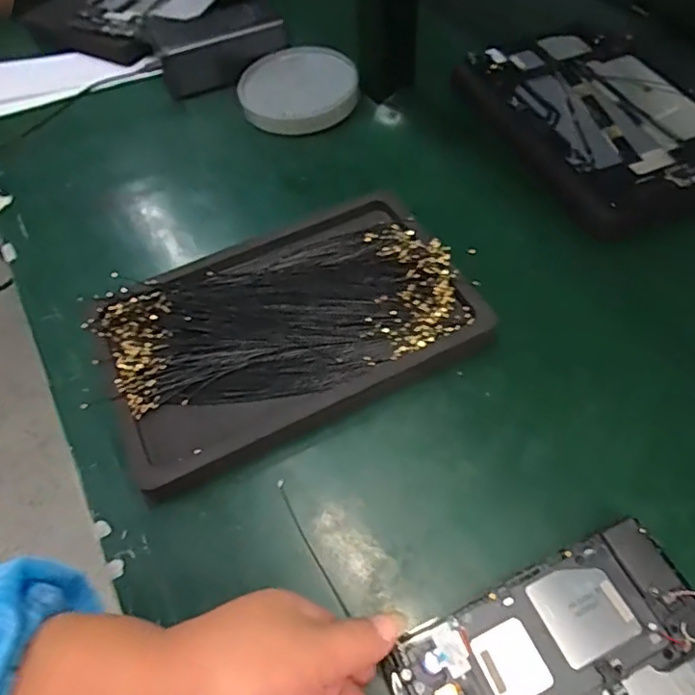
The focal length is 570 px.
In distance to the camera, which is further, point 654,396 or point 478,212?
point 478,212

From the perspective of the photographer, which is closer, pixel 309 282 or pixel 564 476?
pixel 564 476

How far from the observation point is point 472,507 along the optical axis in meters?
0.332

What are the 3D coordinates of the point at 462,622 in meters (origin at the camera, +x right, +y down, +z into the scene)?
(0.057, 0.137, 0.286)

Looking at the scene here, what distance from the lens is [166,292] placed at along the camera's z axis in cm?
39.5

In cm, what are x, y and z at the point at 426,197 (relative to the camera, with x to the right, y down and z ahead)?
(6.1, -11.5, 44.2)

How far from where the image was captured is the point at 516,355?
1.256 ft

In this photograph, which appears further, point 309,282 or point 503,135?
point 503,135

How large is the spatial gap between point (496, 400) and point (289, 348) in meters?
0.138

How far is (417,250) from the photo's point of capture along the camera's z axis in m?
0.405

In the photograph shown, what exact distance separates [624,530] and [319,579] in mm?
166

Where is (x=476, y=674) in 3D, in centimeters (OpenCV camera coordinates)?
(6.1, 15.5, 27.2)

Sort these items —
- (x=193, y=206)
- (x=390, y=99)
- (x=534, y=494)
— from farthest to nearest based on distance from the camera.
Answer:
(x=390, y=99)
(x=193, y=206)
(x=534, y=494)

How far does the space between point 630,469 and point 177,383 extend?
281 mm

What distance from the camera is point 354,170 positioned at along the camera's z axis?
0.478 m

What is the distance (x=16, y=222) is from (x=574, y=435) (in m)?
0.451

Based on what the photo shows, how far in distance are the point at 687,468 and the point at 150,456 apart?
316 mm

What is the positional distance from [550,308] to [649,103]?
0.236 meters

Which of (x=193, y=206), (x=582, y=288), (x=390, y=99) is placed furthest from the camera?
(x=390, y=99)

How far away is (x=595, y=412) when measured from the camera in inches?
14.17

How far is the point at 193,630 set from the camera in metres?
0.233

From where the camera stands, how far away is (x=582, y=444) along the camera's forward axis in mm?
349

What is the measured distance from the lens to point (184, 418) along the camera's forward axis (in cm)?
35.5
